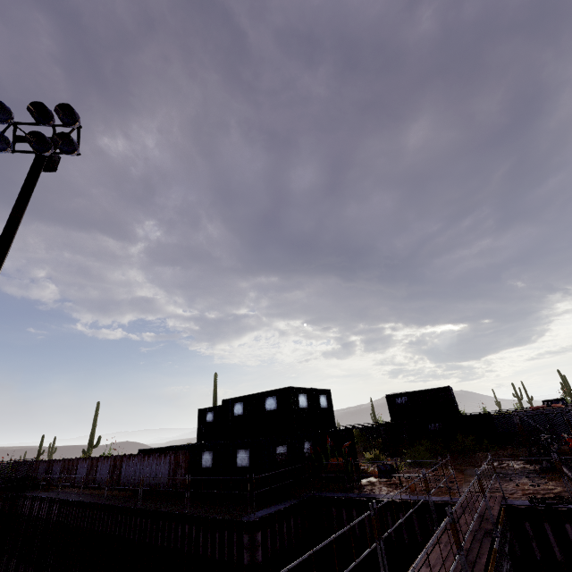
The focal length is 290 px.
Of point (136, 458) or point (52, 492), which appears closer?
point (136, 458)

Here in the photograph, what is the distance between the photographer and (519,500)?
32.9ft

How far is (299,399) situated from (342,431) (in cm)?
528

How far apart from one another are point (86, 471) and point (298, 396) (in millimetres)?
20691

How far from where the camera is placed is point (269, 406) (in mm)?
17656

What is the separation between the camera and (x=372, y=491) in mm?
13352

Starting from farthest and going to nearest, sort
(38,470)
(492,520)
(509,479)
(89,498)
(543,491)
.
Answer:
1. (38,470)
2. (89,498)
3. (509,479)
4. (543,491)
5. (492,520)

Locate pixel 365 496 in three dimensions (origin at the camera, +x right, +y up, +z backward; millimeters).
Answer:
(3483, -9165, -12453)

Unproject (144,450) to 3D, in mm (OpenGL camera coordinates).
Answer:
(-9899, -11460, -19984)

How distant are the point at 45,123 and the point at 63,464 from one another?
3202 centimetres

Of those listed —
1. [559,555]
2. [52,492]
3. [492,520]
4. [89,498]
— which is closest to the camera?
[492,520]

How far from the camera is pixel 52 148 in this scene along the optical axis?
25.7 ft

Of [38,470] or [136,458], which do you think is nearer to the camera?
[136,458]

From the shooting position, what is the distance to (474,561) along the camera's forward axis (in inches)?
242

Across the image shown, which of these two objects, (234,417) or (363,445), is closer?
(234,417)

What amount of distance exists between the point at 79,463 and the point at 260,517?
23.1 m

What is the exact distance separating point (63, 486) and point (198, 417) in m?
14.0

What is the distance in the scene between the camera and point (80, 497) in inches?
791

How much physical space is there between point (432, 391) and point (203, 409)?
21.4 metres

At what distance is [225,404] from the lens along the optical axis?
20.0 m

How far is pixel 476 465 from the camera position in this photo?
58.4ft

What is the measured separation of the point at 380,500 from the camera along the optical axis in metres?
11.8

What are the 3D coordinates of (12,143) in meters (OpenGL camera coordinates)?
(-7.44, 3.87, -7.77)
